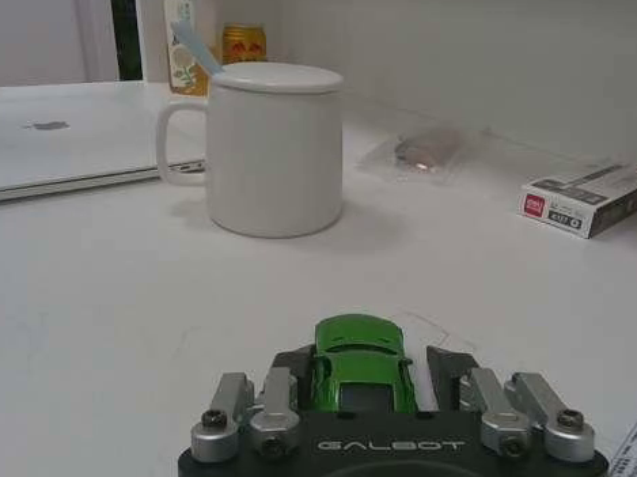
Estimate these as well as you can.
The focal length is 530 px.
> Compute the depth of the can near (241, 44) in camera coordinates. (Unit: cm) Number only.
76.8
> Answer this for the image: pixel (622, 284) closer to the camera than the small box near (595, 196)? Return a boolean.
true
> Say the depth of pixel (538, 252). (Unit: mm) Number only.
336
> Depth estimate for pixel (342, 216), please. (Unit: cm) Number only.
37.6
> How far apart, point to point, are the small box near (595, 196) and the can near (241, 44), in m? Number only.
0.562
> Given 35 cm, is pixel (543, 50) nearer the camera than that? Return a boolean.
false
